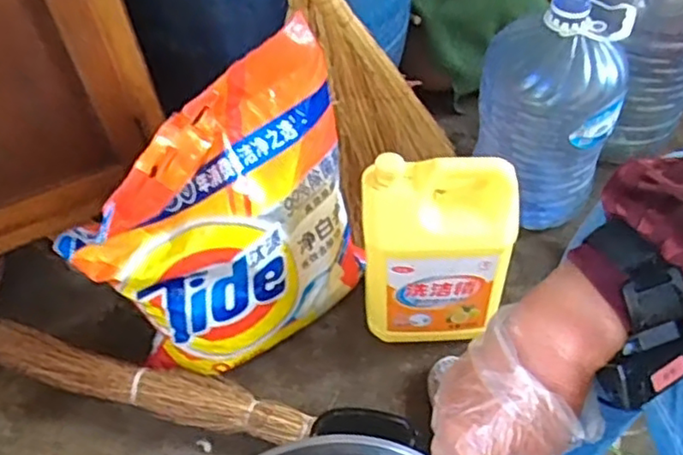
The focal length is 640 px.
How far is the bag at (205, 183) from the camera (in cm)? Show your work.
Edge pixels: (68, 266), (324, 53)
Real size ~ 37.9 cm
Apparent size = sqrt((324 - 68)**2 + (266 - 53)**2) = 333 px
Depth = focal length * real size / apparent size = 640 * 37.9 / 333 = 72.8 cm
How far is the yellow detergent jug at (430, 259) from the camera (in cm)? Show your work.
Edge pixels: (439, 158), (439, 341)
Real size ~ 22.7 cm
Apparent size = 341 - 158 = 183 px
Depth = focal length * real size / apparent size = 640 * 22.7 / 183 = 79.4 cm
